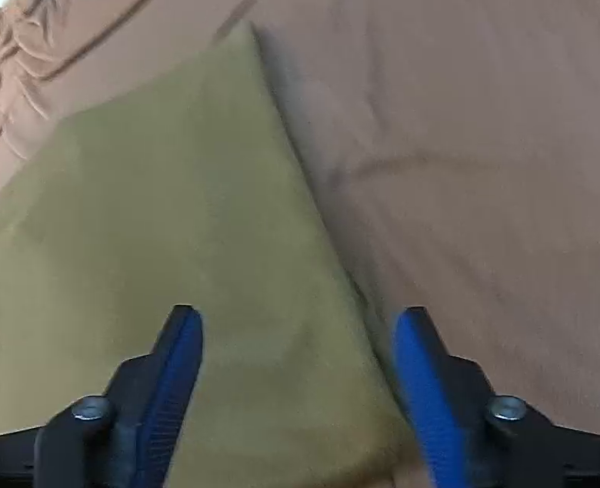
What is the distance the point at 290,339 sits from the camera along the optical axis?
9.07 inches

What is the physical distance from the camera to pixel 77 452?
0.223 ft

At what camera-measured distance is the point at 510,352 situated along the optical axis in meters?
0.18

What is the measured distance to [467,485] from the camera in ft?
0.22

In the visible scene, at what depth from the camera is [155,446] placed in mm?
80

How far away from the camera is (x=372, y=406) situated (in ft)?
0.65

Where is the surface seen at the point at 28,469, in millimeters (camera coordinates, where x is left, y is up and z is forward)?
(45, -39, 68)

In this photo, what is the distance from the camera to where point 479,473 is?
2.69 inches

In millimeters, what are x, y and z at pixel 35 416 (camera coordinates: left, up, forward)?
(172, -116, 276)

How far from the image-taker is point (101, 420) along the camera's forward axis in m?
0.08

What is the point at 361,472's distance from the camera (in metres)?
0.18
